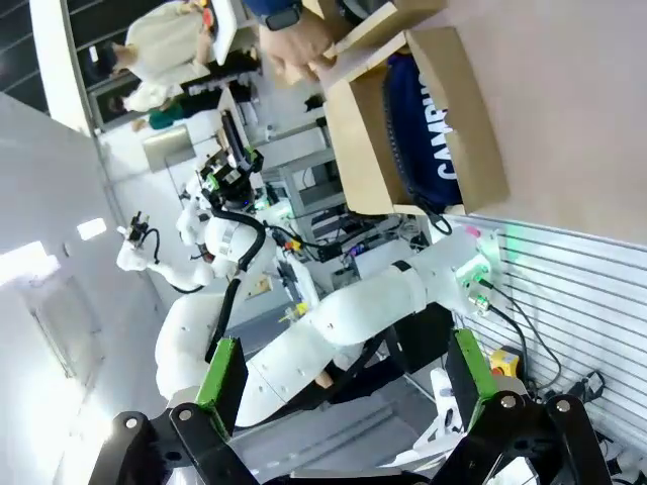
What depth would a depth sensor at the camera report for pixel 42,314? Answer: 2.17 m.
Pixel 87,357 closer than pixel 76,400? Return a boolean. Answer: False
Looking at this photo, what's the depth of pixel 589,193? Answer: 0.34 m.
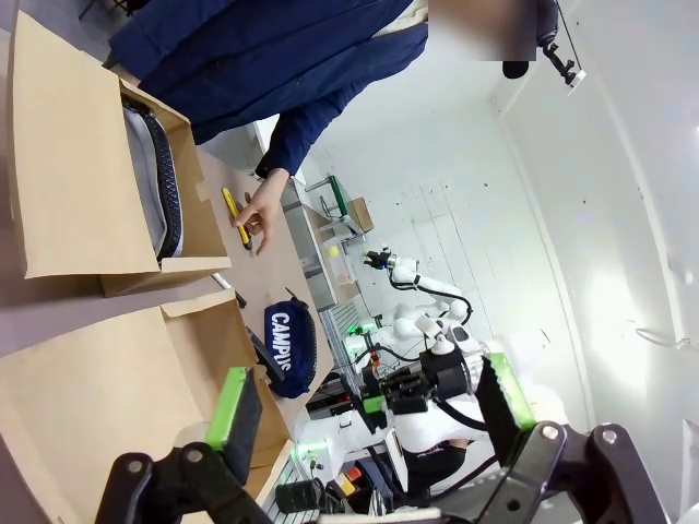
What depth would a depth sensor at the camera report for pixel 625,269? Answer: 2.11 m.
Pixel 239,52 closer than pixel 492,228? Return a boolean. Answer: True
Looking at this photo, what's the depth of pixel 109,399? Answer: 0.25 m.
